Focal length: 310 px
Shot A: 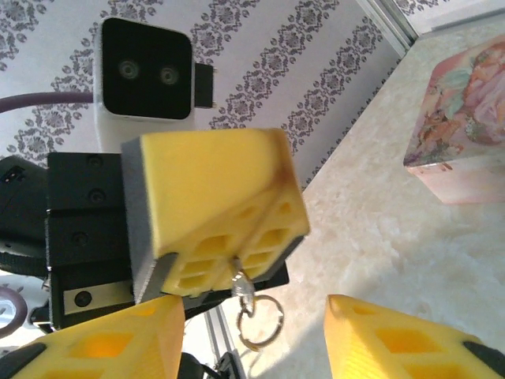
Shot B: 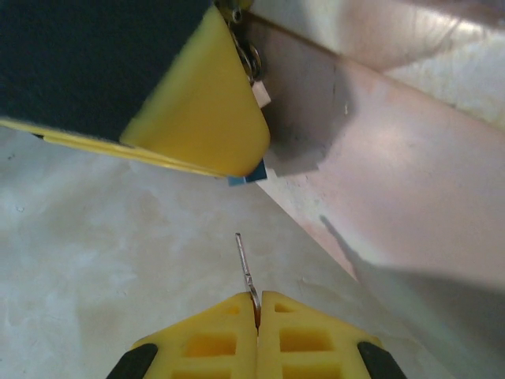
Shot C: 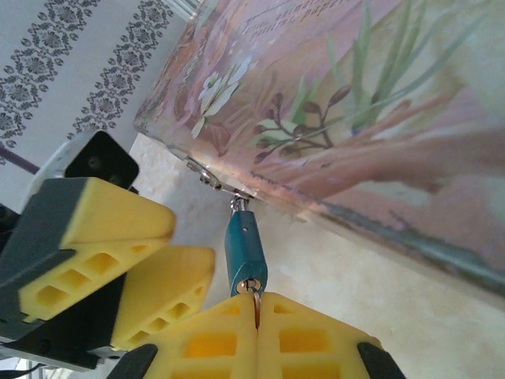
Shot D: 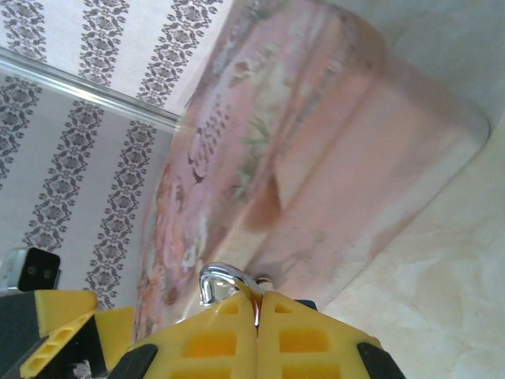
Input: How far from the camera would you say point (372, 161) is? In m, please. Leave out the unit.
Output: 0.119
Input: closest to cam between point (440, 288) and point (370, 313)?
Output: point (440, 288)
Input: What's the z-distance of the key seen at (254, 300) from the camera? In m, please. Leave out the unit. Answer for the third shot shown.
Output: 0.084
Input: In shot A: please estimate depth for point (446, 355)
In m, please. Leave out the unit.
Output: 0.060
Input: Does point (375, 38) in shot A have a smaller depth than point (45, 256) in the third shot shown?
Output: no
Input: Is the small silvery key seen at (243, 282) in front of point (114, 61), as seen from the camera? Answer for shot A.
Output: yes
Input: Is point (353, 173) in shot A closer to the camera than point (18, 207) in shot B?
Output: no
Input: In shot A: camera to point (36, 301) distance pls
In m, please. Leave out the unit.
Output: 0.247
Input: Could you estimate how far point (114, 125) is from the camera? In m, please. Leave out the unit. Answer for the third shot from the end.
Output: 0.061
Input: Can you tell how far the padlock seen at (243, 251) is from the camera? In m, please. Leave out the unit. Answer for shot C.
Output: 0.096
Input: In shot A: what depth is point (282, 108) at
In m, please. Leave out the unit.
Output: 0.695
